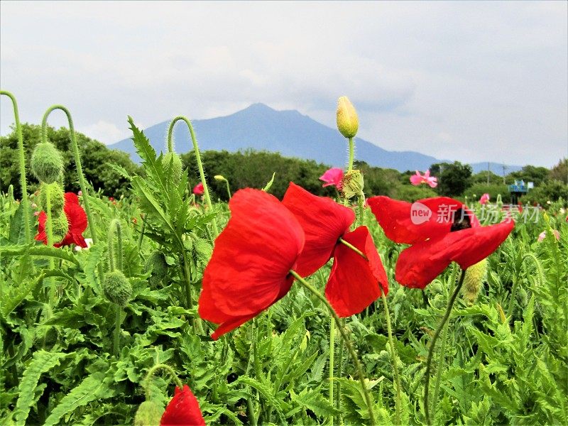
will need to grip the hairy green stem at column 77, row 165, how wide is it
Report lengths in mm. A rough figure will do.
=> 3
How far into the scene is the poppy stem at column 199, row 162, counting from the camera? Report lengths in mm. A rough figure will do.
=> 495
